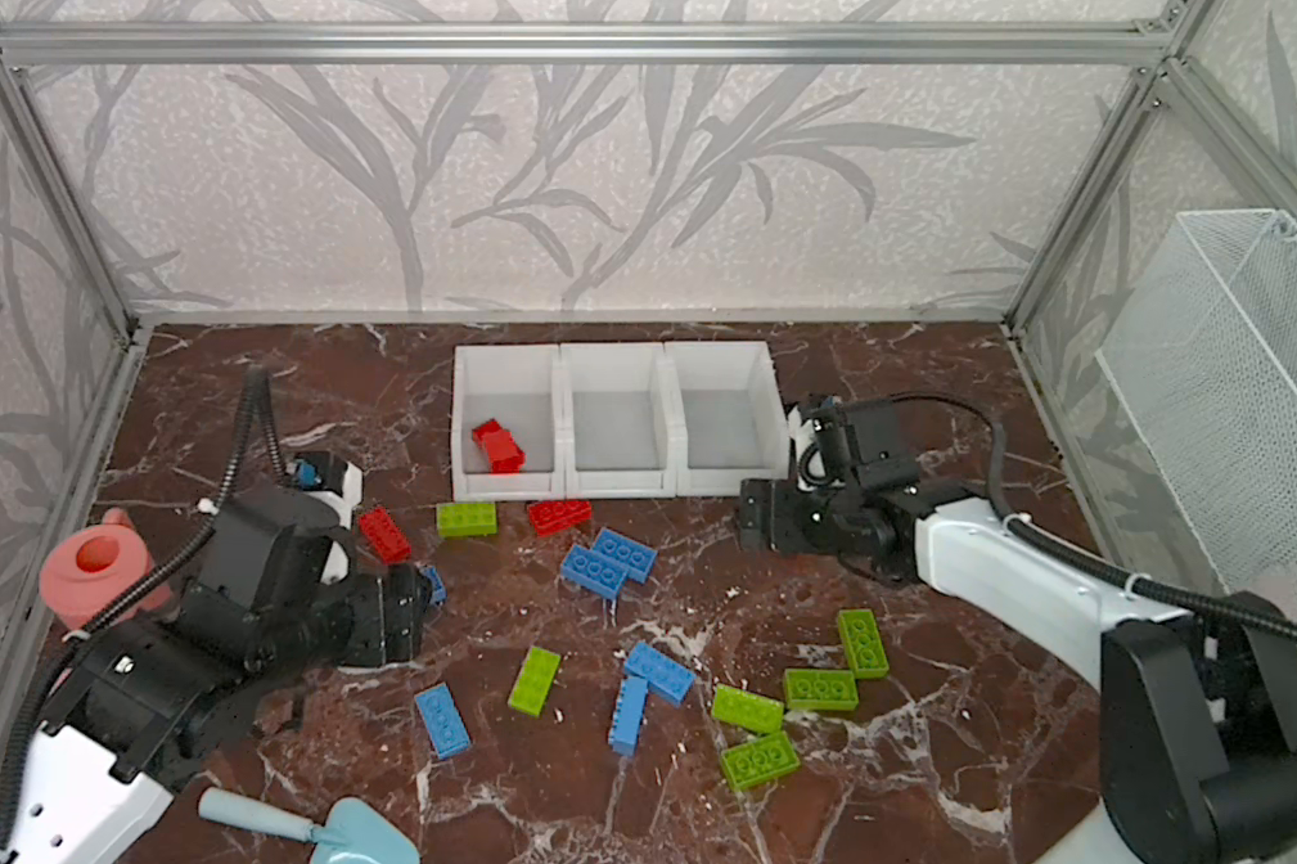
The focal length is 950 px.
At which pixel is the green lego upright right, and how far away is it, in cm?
(868, 660), 91.6 cm
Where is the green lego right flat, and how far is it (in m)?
(805, 687), 0.896 m
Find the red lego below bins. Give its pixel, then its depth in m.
(553, 518), 1.021 m
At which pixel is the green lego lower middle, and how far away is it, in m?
(730, 707), 0.898 m
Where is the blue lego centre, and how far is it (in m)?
(667, 675), 0.913 m
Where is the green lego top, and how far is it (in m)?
(456, 522), 1.017 m
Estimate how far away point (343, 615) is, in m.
0.649
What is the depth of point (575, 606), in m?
0.974
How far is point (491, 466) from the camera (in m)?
1.039
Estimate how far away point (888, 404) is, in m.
0.743
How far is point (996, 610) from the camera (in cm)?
60.6
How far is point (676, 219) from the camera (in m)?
1.165
